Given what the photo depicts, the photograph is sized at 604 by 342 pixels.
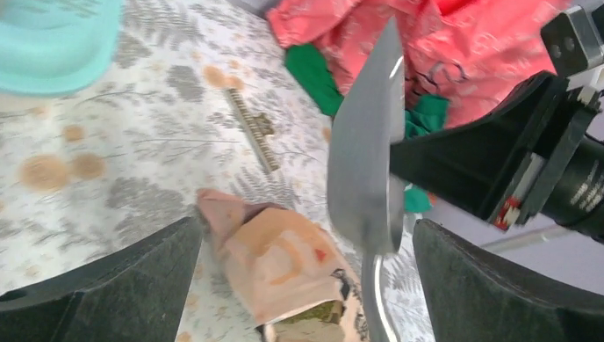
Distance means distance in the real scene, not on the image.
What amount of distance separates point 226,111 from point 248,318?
11.87 inches

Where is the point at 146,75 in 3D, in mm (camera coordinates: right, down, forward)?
(-205, -126, 502)

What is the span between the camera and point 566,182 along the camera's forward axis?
22.1 centimetres

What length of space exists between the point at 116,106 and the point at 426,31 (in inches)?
20.39

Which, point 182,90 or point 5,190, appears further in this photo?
point 182,90

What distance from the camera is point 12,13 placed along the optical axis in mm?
317

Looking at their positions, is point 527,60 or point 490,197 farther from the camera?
point 527,60

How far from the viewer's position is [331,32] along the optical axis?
77.7cm

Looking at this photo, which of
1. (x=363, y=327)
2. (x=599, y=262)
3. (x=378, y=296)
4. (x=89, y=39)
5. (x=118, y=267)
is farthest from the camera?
(x=599, y=262)

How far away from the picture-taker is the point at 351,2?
676mm

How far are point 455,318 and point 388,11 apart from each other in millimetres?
713

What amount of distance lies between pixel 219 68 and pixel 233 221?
0.271m

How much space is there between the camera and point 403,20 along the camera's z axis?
0.709 metres

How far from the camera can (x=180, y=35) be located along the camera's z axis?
0.573 m

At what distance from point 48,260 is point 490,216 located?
0.373m

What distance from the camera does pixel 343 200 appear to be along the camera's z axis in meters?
0.212

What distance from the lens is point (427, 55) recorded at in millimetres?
748

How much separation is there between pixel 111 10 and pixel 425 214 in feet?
2.543

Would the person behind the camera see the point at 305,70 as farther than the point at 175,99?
Yes

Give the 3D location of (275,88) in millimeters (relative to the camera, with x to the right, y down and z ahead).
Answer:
(-48, -150, 692)

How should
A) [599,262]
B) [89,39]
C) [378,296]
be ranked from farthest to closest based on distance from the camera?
[599,262] → [89,39] → [378,296]

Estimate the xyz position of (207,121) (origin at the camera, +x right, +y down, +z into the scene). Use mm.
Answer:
(-135, -70, 546)

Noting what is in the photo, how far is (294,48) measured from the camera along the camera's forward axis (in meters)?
0.752
